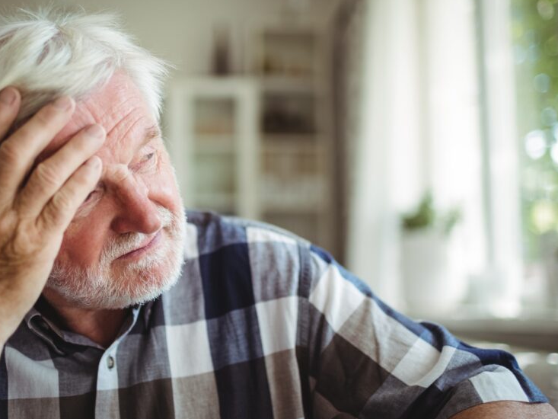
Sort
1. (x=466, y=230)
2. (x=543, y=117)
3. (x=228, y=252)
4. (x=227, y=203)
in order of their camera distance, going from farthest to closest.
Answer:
(x=227, y=203) → (x=466, y=230) → (x=543, y=117) → (x=228, y=252)

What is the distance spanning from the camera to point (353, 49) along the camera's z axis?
3.78 meters

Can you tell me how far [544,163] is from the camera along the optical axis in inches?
92.6

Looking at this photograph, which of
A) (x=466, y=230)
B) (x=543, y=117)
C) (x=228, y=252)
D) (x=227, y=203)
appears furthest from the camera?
(x=227, y=203)

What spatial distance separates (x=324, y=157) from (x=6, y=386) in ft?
12.5

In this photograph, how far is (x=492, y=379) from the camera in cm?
83

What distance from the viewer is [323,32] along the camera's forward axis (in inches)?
193

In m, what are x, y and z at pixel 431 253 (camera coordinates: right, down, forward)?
(0.71, 0.21, 2.76)

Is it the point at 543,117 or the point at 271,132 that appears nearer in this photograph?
the point at 543,117

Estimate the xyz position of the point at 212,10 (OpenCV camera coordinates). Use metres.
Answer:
(-0.56, -1.68, 4.83)

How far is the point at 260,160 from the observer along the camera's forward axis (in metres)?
4.48

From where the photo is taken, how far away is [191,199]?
14.3 feet

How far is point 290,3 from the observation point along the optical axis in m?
4.62

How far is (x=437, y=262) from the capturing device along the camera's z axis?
2753 millimetres

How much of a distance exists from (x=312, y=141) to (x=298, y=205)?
1.69ft

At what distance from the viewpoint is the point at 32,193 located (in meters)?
0.72

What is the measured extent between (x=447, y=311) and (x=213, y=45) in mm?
3191

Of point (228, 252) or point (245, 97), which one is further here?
point (245, 97)

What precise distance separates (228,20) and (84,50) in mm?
4196

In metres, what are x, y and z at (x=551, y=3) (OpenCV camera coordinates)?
(1.03, -0.78, 2.27)

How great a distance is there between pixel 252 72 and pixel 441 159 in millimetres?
1769

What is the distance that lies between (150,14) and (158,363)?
172 inches

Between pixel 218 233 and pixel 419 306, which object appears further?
pixel 419 306
